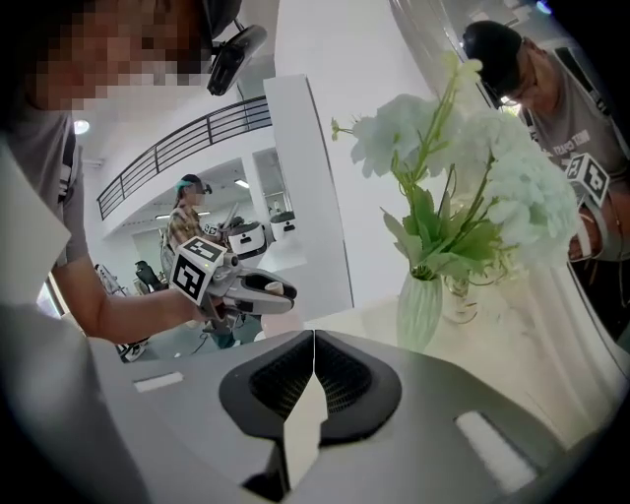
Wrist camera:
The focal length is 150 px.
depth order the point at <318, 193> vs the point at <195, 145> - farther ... the point at <195, 145>
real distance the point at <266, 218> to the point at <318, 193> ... 211 cm
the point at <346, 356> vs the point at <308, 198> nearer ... the point at <346, 356>
